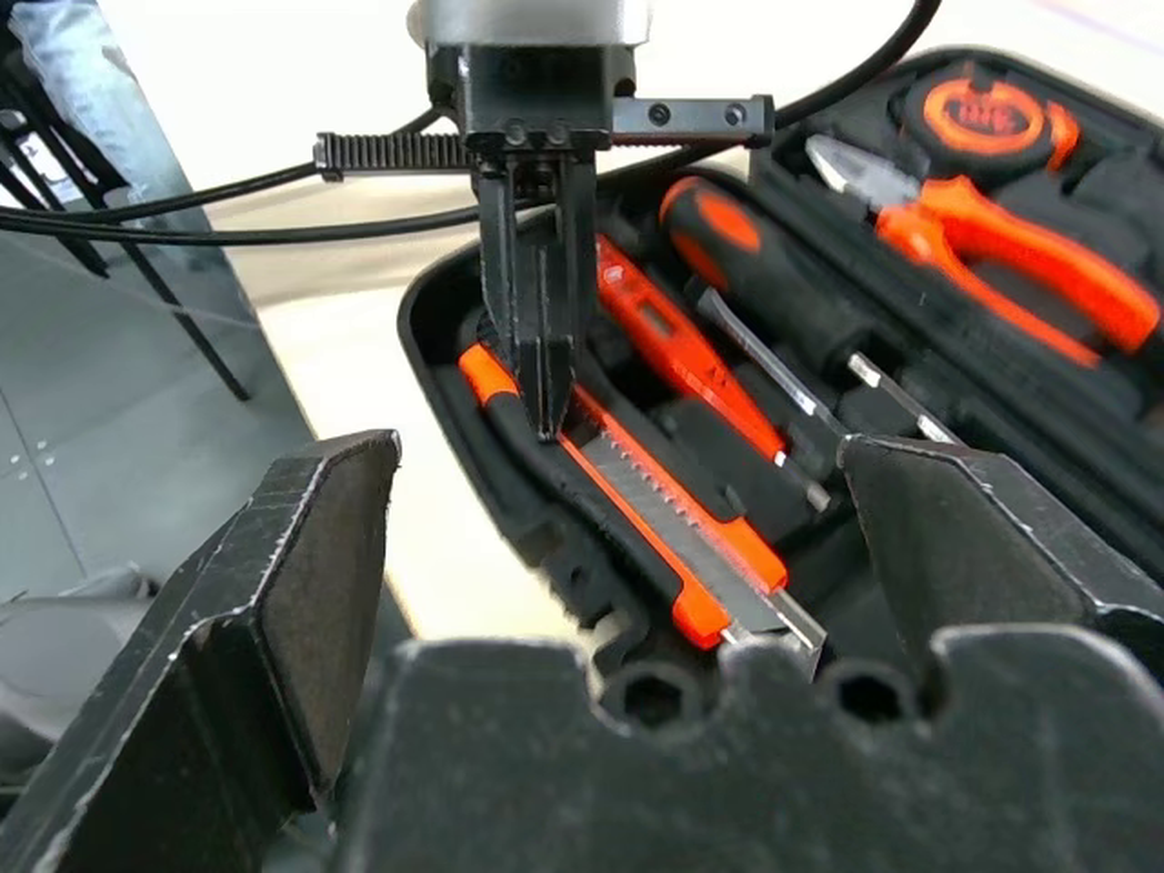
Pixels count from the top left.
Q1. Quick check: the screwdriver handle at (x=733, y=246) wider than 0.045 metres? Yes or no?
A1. no

